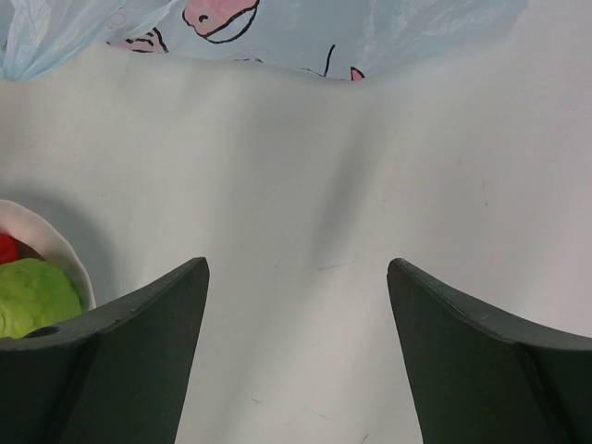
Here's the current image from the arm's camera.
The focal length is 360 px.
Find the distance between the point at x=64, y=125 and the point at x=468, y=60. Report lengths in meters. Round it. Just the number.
0.38
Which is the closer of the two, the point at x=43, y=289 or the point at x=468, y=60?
point at x=43, y=289
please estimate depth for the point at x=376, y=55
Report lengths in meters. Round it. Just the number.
0.27
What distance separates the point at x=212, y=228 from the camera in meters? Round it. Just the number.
0.33
